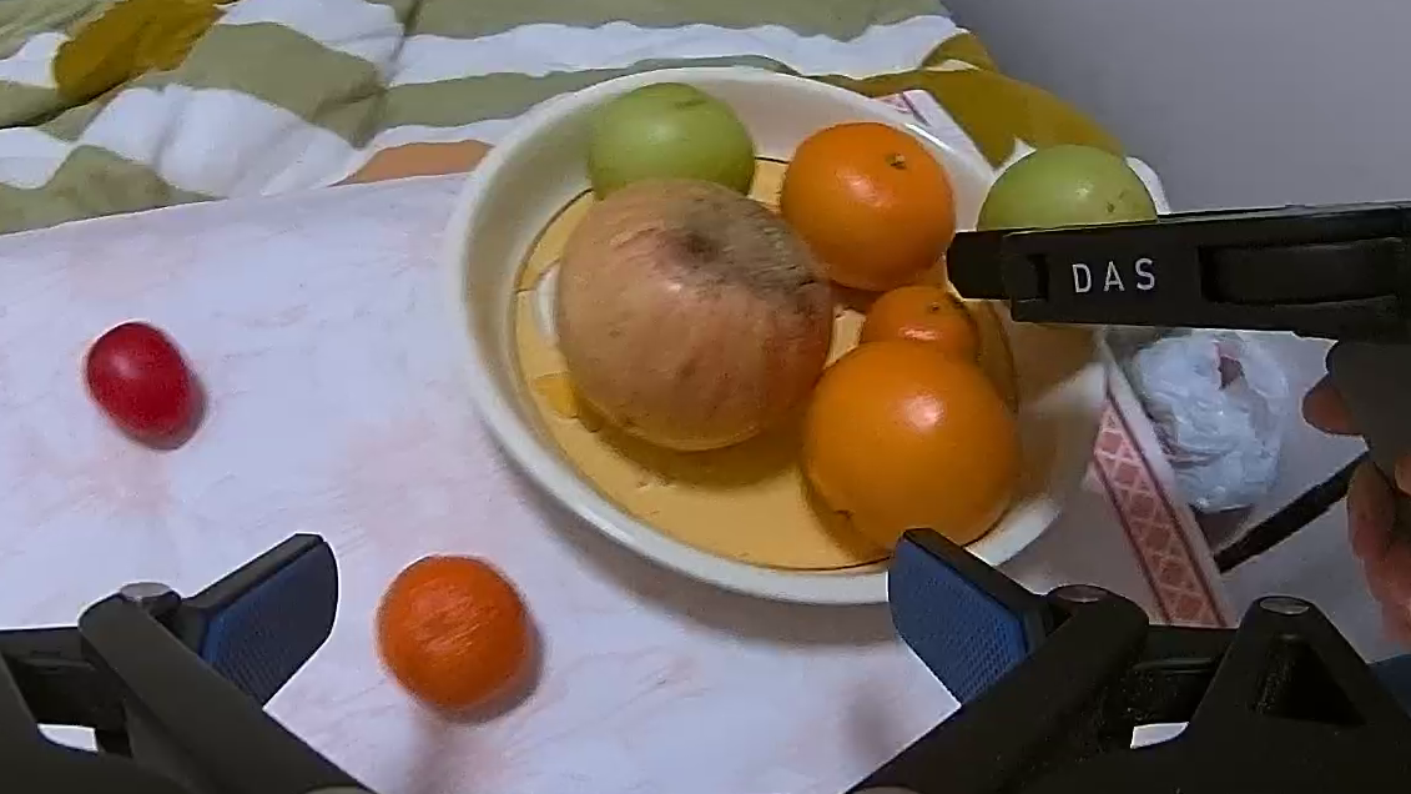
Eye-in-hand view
Prompt: To put a marker next to the tiny orange at (453,632) on the side farthest from the large orange at (911,441), should it go on the right or left of the tiny orange at (453,632) in the photo?
Response: left

Prompt: If the large orange at (911,441) were pushed sideways until it fit snugly against the tiny orange at (453,632), which way would it travel in the photo, right or left?
Response: left

